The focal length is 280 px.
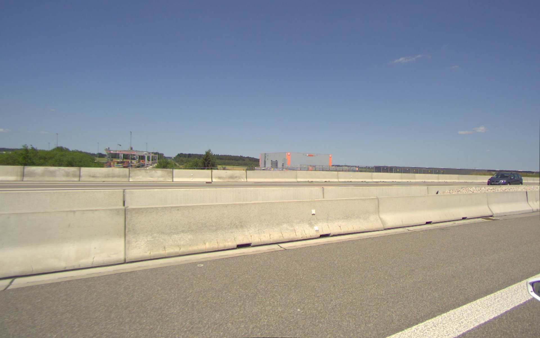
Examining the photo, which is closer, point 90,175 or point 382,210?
point 382,210

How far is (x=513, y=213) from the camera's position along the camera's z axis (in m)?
10.6

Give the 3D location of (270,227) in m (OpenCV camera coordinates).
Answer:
(-0.04, 1.10, 5.67)

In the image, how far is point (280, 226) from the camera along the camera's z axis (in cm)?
580

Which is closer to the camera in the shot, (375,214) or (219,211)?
(219,211)

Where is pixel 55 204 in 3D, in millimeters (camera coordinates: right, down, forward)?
(-4557, 664, 5831)

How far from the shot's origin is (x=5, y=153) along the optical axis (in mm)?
61091

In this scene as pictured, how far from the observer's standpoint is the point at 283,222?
5.90 meters

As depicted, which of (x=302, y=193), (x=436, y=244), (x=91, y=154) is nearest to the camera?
(x=436, y=244)

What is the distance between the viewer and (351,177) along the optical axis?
1376 inches

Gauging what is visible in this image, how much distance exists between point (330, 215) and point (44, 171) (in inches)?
940

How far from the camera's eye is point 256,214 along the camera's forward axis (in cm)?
557

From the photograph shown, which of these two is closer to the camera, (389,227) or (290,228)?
(290,228)

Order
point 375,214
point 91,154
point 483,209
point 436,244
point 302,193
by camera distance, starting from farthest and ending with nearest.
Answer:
point 91,154 → point 483,209 → point 302,193 → point 375,214 → point 436,244

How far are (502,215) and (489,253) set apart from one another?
6.34m

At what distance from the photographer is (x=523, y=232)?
7.22 meters

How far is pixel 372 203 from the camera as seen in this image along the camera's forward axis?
7352mm

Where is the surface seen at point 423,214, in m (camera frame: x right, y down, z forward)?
(4.56, 1.26, 8.33)

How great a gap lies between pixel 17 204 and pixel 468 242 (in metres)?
9.45

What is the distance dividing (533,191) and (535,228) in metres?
6.77

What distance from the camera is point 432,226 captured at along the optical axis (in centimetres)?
780

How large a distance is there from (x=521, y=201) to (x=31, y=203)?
16895 millimetres

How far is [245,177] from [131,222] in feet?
77.2
